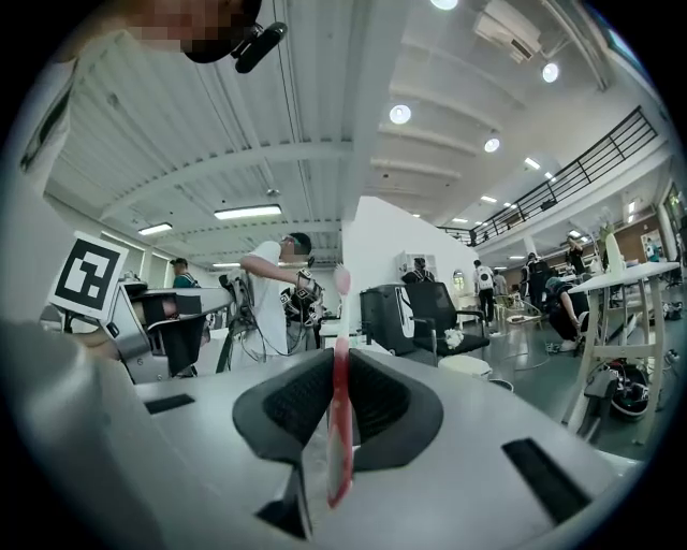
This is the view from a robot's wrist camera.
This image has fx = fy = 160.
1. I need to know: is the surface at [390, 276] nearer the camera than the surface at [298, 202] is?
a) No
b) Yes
a
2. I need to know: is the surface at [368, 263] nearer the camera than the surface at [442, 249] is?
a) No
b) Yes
b
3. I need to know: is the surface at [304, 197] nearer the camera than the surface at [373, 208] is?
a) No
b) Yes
b
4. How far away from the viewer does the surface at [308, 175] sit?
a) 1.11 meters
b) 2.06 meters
b
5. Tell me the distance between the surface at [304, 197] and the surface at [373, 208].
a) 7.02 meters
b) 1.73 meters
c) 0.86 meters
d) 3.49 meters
b
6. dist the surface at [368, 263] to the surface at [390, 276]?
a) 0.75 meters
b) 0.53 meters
b
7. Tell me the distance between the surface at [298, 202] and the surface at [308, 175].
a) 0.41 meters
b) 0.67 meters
b
